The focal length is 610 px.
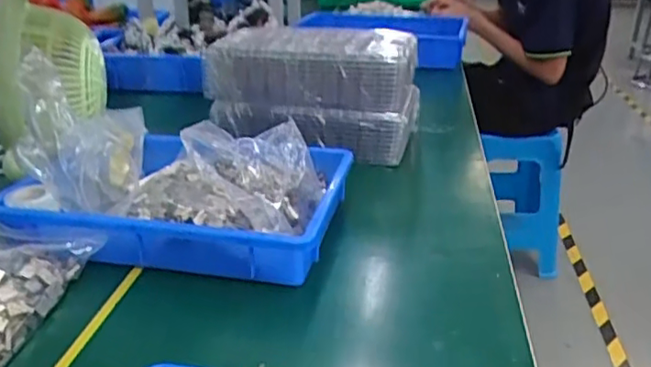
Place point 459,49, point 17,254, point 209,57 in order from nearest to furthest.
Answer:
point 17,254
point 209,57
point 459,49

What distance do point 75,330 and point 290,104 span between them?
447mm

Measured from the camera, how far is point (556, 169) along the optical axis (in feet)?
6.184

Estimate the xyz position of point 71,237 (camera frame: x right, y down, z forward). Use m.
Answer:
(-0.267, 0.056, 0.637)

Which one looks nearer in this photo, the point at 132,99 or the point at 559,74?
the point at 132,99

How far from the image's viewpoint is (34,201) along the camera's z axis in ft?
2.110

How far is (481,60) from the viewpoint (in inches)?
70.21

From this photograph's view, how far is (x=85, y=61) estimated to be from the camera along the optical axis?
83.3cm

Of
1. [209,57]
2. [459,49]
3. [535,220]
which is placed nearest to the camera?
[209,57]

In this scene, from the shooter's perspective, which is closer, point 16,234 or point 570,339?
point 16,234

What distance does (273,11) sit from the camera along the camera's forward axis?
142.6cm

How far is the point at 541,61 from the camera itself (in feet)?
5.109

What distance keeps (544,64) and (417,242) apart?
3.483 feet

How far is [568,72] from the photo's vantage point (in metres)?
1.628

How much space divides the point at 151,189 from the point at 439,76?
3.055 feet

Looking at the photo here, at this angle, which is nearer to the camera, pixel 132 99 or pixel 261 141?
pixel 261 141

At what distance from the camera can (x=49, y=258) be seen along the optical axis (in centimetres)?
62.4

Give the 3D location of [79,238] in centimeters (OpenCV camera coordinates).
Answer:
(-25.6, 5.7, 63.1)

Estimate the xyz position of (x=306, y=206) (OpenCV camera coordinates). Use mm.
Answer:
(-21, 26, 687)

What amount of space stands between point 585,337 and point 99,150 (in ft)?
4.977

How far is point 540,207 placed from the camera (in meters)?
2.017

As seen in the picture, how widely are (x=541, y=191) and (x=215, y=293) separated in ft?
5.143

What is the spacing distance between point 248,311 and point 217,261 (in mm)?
68
